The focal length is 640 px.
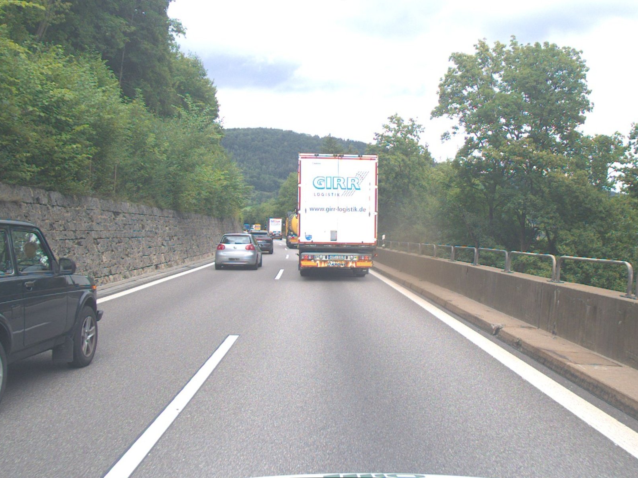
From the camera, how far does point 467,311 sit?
39.3 ft

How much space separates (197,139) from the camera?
30266 millimetres

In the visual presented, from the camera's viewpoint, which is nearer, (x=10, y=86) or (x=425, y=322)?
(x=425, y=322)

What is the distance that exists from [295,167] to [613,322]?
44.0 feet

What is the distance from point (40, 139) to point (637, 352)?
12.8m

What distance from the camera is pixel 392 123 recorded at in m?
53.7

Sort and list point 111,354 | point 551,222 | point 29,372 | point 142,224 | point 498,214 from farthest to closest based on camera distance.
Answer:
point 498,214 > point 551,222 > point 142,224 > point 111,354 > point 29,372

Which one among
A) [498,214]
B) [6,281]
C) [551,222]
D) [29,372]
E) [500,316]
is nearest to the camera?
[6,281]

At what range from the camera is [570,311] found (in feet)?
29.4

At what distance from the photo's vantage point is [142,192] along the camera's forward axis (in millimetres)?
24838

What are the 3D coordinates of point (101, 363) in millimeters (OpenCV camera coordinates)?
(-2532, 1377, 7597)

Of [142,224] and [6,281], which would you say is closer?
[6,281]

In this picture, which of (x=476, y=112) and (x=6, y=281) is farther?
(x=476, y=112)

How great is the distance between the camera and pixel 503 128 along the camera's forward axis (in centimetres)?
3230

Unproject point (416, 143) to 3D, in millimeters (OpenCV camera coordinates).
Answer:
(8402, -7825, 55228)

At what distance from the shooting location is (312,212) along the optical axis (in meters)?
19.9

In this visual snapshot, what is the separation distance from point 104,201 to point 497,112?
19.1 metres

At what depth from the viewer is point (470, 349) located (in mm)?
8492

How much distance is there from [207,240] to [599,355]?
32.7 metres

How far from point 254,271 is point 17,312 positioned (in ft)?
64.3

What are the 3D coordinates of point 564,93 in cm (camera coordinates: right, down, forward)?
(1123, -638, 2912)

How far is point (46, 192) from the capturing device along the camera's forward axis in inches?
607

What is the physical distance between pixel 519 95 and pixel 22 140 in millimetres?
22377
